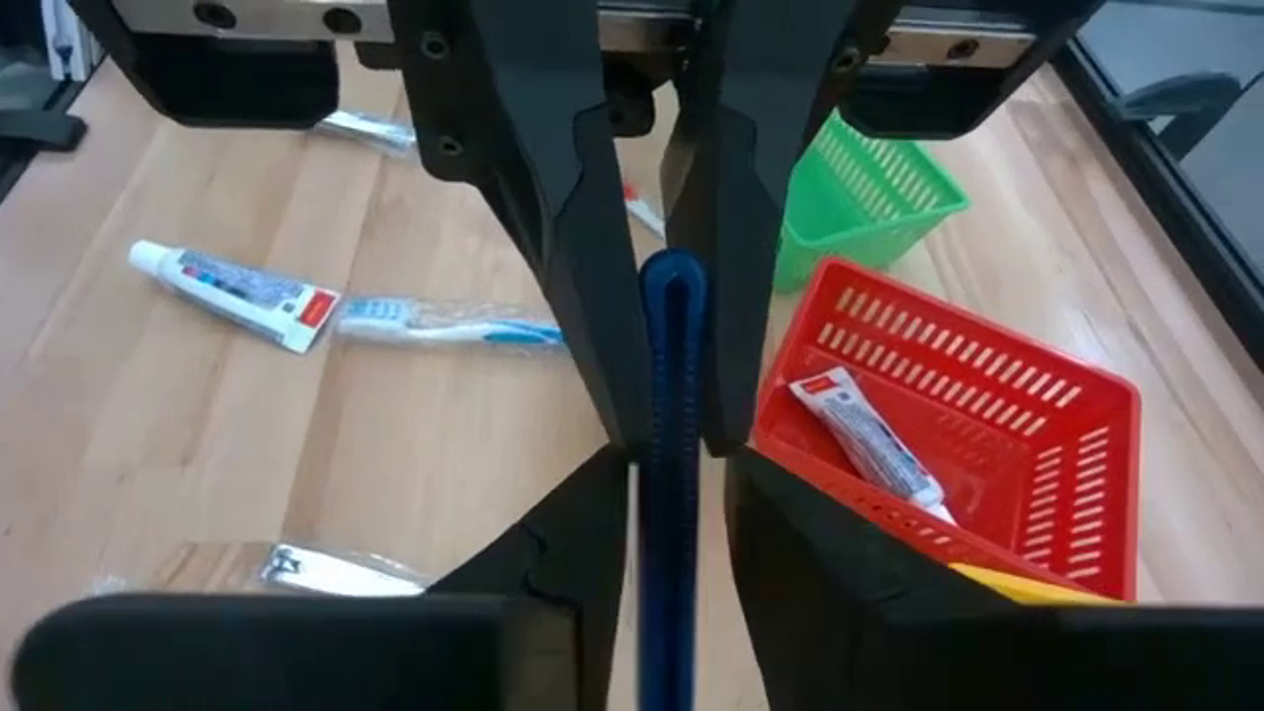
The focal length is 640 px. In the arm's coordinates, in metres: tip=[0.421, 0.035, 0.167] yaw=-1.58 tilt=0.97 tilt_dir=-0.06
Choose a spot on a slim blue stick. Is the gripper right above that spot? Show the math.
Slim blue stick: pixel (672, 397)
Going straight down, the gripper lands at: (689, 468)
Offset right in the picture: about -0.006 m
Offset up in the picture: about 0.002 m
Picture right, in the arm's axes = (cos(yaw), sin(yaw)) = (cos(-1.58), sin(-1.58)) = (-0.009, -1.000)
Picture up, in the arm's axes = (-sin(yaw), cos(yaw)) = (1.000, -0.009)
Move = offset right * picture right + offset up * picture up = -0.006 * (-0.009, -1.000) + 0.002 * (1.000, -0.009) = (0.002, 0.006) m
Goal = tip + move = (0.421, 0.035) + (0.002, 0.006) = (0.423, 0.041) m
Distance to move = sqrt(0.002^2 + 0.006^2) = 0.006 m
Lined up (within 0.02 m)? 0.006 < 0.02, so yes
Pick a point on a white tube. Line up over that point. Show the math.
White tube: pixel (868, 439)
Going straight down, the gripper lands at: (689, 468)
Offset right in the picture: about 0.113 m
Offset up in the picture: about 0.093 m
Picture right, in the arm's axes = (cos(yaw), sin(yaw)) = (cos(-1.58), sin(-1.58)) = (-0.009, -1.000)
Picture up, in the arm's axes = (-sin(yaw), cos(yaw)) = (1.000, -0.009)
Move = offset right * picture right + offset up * picture up = 0.113 * (-0.009, -1.000) + 0.093 * (1.000, -0.009) = (0.092, -0.114) m
Goal = tip + move = (0.421, 0.035) + (0.092, -0.114) = (0.513, -0.079) m
Distance to move = sqrt(0.092^2 + (-0.114)^2) = 0.146 m
Lined up before the move (within 0.02 m)? 0.146 >= 0.02, so no
